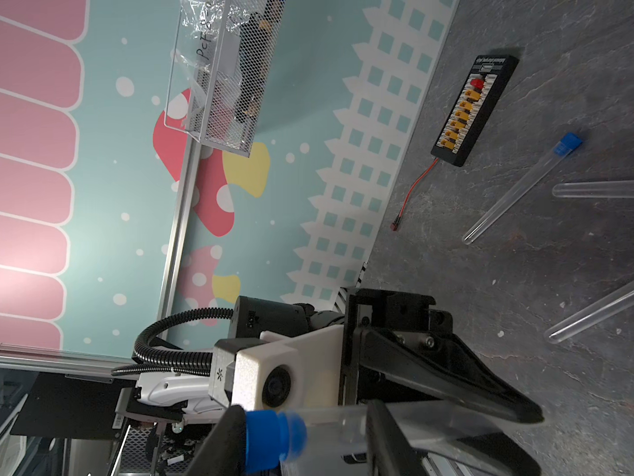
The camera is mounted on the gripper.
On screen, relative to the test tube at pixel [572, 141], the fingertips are lower.
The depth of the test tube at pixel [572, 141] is 311 mm.
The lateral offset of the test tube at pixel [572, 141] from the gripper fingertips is 278 mm to the right.
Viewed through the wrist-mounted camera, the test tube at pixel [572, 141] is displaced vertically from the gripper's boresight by 51 mm up.
